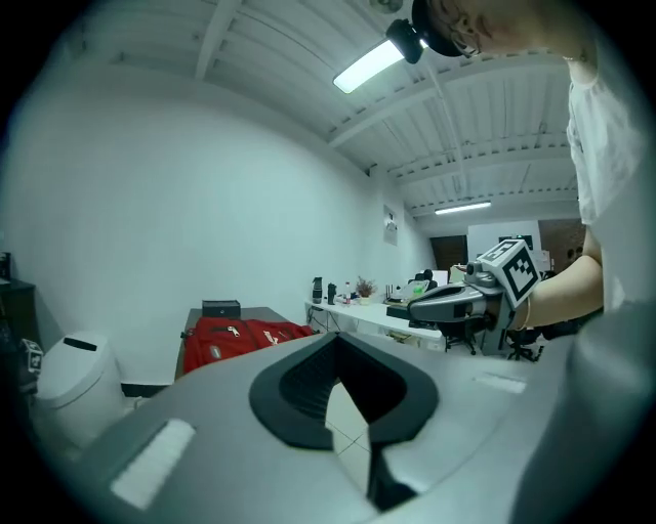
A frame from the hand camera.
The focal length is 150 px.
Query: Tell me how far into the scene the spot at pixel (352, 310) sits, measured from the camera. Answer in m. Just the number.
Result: 1.21
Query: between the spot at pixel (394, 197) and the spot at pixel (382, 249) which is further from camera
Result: spot at pixel (394, 197)
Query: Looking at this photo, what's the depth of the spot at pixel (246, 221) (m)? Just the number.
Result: 1.10
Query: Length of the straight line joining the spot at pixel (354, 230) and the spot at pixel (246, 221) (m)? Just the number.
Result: 1.32
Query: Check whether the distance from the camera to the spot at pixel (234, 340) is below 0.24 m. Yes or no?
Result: No
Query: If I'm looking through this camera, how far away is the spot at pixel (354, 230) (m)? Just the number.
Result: 2.00
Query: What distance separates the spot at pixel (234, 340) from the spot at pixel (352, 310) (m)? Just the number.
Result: 0.97
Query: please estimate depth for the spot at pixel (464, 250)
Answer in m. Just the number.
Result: 3.98
